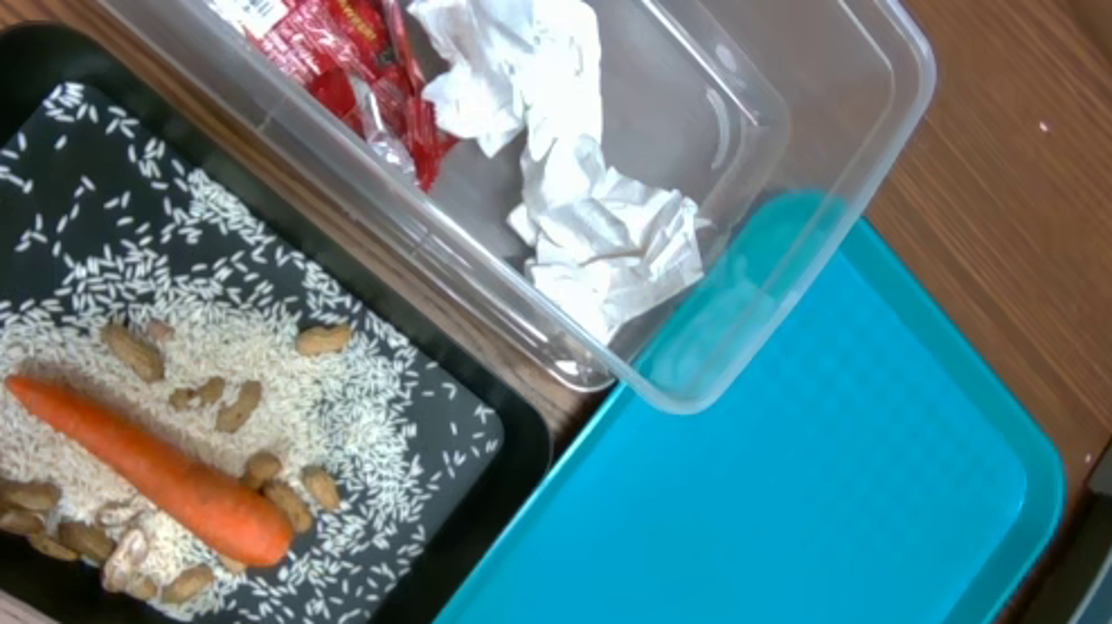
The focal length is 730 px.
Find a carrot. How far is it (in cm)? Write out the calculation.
Position in the image: (221, 510)
Endpoints: (16, 375), (284, 553)
Apparent size = √((284 - 16)² + (553 - 375)²) = 322 px
True size ≈ 13.0 cm
Depth = focal length × true size / apparent size = 730 × 13.0 / 322 = 29.5 cm
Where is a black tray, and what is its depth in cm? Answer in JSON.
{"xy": [37, 57], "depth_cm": 28.2}
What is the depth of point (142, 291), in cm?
31.2
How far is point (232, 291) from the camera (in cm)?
32.2
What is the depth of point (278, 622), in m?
0.348
